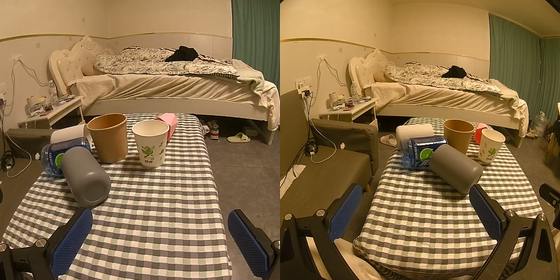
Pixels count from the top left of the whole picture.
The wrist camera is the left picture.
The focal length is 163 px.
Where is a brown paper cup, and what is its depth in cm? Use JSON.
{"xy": [109, 137], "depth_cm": 31.1}
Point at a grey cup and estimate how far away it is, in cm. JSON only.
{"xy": [86, 175], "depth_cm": 22.7}
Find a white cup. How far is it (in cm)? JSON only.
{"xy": [68, 135], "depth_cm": 34.3}
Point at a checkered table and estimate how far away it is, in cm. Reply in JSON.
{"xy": [158, 235], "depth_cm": 21.4}
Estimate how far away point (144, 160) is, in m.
0.32
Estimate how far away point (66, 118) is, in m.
1.18
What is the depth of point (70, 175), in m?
0.23
